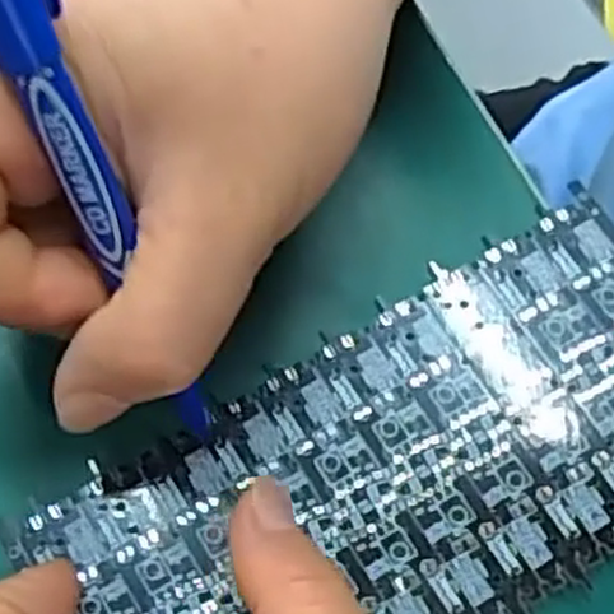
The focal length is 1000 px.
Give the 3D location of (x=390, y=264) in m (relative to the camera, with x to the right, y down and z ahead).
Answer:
(0.020, -0.010, 0.248)

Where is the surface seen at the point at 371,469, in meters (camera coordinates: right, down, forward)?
(0.015, 0.037, 0.227)

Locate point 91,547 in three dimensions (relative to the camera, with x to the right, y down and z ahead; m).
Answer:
(-0.048, 0.053, 0.216)

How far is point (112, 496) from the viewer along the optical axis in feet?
0.725

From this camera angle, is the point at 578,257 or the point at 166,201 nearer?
the point at 166,201

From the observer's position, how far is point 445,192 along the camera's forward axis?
256 millimetres

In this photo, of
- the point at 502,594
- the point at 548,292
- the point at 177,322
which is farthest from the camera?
the point at 548,292

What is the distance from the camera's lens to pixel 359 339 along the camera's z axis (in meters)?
0.240

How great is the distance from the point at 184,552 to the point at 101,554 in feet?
0.061

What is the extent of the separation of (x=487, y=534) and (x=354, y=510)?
30mm

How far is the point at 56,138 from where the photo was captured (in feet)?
0.558

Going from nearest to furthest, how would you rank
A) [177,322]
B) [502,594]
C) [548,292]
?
[177,322]
[502,594]
[548,292]

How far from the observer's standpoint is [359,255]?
9.75 inches

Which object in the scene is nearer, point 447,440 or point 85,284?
point 85,284

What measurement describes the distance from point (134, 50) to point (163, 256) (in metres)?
0.035

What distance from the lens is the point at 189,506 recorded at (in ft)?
0.726

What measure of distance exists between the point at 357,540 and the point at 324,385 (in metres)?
0.037

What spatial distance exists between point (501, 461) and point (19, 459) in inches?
4.34

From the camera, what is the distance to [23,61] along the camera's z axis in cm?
16.2

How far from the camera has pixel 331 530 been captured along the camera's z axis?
0.724ft

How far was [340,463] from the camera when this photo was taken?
22.7 cm

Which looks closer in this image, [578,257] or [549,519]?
[549,519]

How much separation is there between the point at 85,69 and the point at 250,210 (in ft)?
0.122
